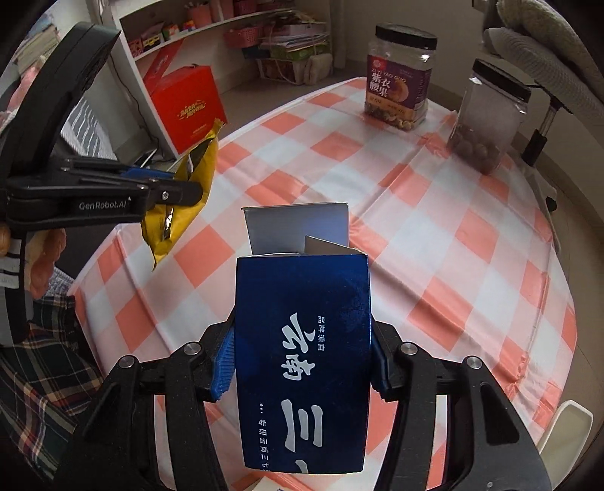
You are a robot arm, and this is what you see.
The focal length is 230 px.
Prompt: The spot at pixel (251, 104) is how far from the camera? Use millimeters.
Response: 940 mm.

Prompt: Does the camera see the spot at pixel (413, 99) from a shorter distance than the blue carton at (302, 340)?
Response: No.

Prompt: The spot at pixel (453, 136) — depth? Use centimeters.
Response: 27.5 cm.

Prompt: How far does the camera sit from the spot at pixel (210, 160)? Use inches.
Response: 6.0 in.

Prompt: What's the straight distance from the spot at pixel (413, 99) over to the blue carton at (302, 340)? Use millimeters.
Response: 348 mm.

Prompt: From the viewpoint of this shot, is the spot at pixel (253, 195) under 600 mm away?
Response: Yes.

